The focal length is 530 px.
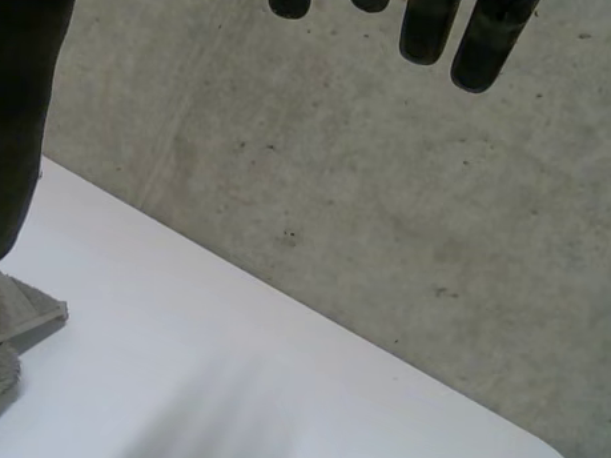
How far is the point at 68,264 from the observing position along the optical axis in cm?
51.3

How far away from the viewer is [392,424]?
542 millimetres

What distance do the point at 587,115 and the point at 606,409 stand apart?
0.361 meters

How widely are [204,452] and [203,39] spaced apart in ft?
1.644

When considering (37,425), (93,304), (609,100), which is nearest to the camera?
(37,425)

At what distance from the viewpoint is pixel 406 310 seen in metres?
0.697

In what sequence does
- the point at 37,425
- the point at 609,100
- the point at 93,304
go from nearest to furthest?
1. the point at 37,425
2. the point at 93,304
3. the point at 609,100

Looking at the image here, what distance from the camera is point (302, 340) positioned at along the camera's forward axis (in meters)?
0.617

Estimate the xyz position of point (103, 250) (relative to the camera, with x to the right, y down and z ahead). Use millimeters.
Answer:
(-225, 25, 570)

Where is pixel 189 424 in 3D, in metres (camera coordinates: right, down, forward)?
(-0.088, 0.147, 0.397)

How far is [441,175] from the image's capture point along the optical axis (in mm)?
653

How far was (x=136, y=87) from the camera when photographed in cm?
69.3

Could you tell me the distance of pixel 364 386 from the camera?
22.98 inches

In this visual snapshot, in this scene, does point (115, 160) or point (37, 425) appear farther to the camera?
point (115, 160)

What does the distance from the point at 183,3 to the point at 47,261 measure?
37.6 cm

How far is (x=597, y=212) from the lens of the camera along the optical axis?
632 millimetres

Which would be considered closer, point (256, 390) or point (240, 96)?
point (256, 390)

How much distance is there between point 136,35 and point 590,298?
664 millimetres

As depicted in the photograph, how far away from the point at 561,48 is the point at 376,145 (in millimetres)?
232

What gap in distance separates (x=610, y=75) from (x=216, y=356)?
525 millimetres

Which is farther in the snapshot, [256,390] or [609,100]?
[609,100]

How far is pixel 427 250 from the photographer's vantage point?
2.217ft

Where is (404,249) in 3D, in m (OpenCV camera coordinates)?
(0.124, 0.026, 0.680)
